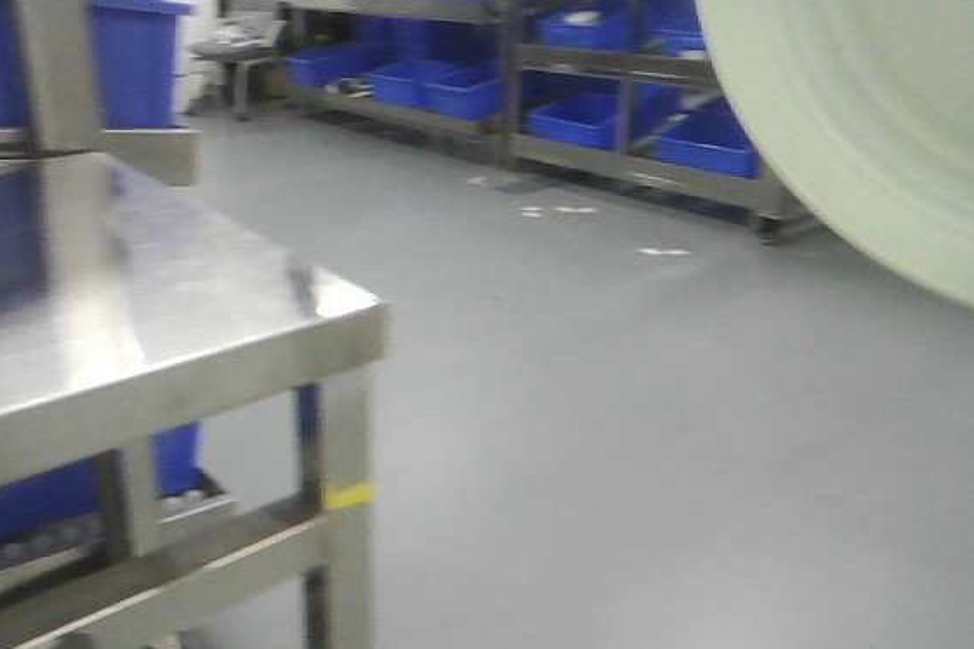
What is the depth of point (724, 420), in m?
1.903
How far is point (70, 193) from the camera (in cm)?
92.6
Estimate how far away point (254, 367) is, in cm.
46.5
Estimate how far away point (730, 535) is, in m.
1.531
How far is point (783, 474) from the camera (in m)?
1.686
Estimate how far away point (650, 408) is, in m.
1.933
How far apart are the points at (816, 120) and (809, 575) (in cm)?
135.3
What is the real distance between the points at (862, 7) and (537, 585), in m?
1.276
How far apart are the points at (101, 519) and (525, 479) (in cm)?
81.1
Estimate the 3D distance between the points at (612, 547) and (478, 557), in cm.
24.3
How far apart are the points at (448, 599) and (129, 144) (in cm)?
84.8
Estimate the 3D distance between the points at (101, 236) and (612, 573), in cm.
97.6
